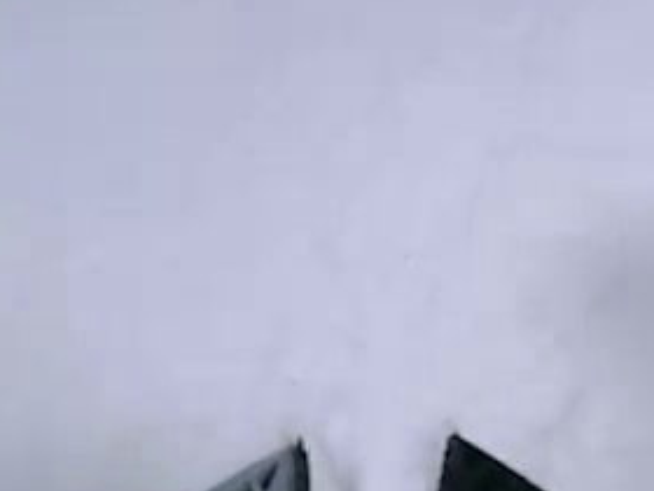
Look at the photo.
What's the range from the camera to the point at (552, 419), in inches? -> 9.6 inches
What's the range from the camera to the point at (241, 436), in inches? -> 9.9 inches
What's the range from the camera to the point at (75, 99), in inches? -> 13.4 inches
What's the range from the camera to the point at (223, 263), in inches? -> 11.3 inches
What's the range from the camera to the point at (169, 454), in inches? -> 9.9 inches
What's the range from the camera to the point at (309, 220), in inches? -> 11.6 inches
